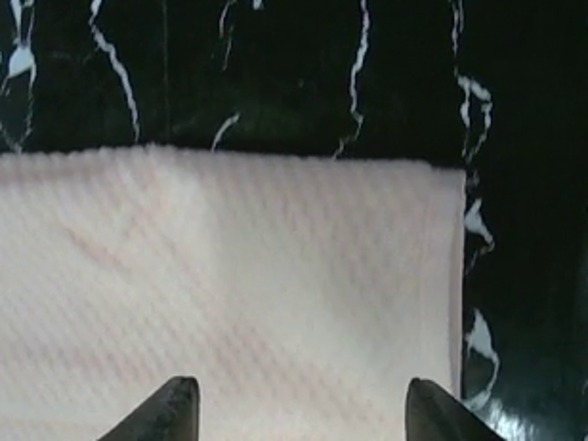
| the surface at (x=83, y=388) z distance from camera | 242 mm |
| range to the surface at (x=18, y=167) | 233 mm |
| camera-to-surface at (x=155, y=409) distance | 122 mm |
